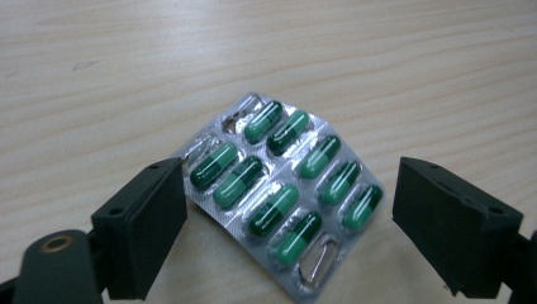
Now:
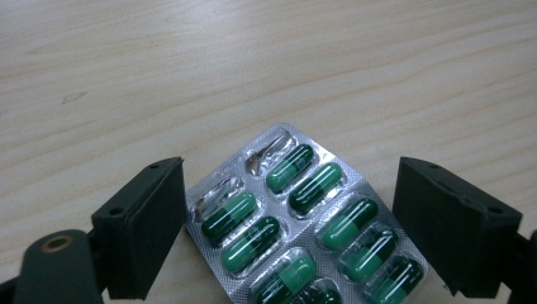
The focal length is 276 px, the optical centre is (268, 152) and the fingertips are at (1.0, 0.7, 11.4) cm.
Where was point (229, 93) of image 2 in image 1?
[233, 70]
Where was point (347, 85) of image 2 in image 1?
[339, 69]
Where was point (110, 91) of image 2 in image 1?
[121, 62]
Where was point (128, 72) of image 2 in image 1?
[138, 47]
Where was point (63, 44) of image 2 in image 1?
[73, 18]
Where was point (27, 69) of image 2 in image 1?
[36, 37]
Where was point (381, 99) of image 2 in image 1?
[368, 82]
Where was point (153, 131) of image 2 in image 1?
[163, 98]
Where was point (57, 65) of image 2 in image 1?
[67, 36]
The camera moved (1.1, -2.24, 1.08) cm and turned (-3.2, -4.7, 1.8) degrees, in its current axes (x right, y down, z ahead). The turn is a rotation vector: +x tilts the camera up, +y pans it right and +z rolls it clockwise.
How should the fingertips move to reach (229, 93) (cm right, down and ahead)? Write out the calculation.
In image 1: (233, 70)
Lens distortion: small
With the camera's turn undone = (233, 70) rotated by (3.2, 4.7, -1.8) degrees = (253, 54)
Shift in y = 54 - 93 = -39 px
Pixels from centre = 54 - 152 = -98 px
Depth = (focal length * move down - pixels from centre * move ahead) / shift = (276 * (-2.24) - (-98) * 1.08) / (-39) = (-618.24 - (-105.84)) / (-39) = -512.4 / (-39) = 13.1 cm
Right of the camera = (x - centre x) * depth / focal length = (229 - 268) * 13.1 / 276 = -1.9 cm
Down from the camera = (y - centre y) * depth / focal length = (93 - 152) * 13.1 / 276 = -2.8 cm
From the fingertips = (right, down, depth) - fingertips = (-1.9, -2.8, 13.1) - (1.0, 0.7, 11.4) = (-2.9, -3.5, 1.7) cm
Between the fingers? no
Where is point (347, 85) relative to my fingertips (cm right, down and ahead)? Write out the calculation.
In image 1: (339, 69)
Lens distortion: small
With the camera's turn undone = (339, 69) rotated by (3.2, 4.7, -1.8) degrees = (362, 47)
Shift in y = 47 - 85 = -38 px
Pixels from centre = 47 - 152 = -105 px
Depth = (focal length * move down - pixels from centre * move ahead) / shift = (276 * (-2.24) - (-105) * 1.08) / (-38) = (-618.24 - (-113.4)) / (-38) = -504.84 / (-38) = 13.3 cm
Right of the camera = (x - centre x) * depth / focal length = (347 - 268) * 13.3 / 276 = 3.8 cm
Down from the camera = (y - centre y) * depth / focal length = (85 - 152) * 13.3 / 276 = -3.2 cm
From the fingertips = (right, down, depth) - fingertips = (3.8, -3.2, 13.3) - (1.0, 0.7, 11.4) = (2.8, -3.9, 1.9) cm
Between the fingers? no
